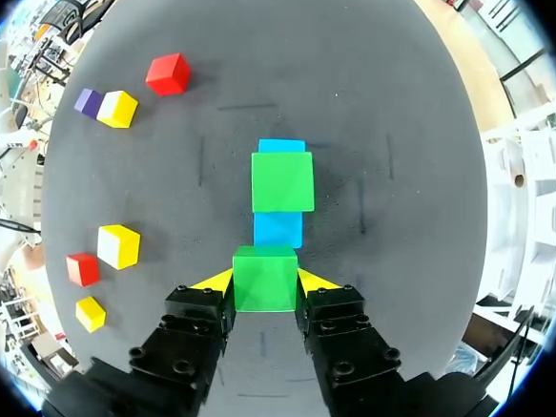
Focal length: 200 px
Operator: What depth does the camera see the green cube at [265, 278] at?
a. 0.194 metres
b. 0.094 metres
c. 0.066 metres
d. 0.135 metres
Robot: b.
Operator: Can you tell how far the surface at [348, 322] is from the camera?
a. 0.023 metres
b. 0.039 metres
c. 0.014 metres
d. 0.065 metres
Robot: d.
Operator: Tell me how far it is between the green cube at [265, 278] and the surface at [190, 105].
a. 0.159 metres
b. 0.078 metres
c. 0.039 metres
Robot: a.
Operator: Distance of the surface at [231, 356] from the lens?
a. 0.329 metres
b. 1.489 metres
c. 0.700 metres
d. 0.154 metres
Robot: d.
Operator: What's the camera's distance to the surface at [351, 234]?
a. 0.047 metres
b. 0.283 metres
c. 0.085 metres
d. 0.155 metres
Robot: d.
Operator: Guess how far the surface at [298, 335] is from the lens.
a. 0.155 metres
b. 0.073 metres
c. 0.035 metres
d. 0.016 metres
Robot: a.
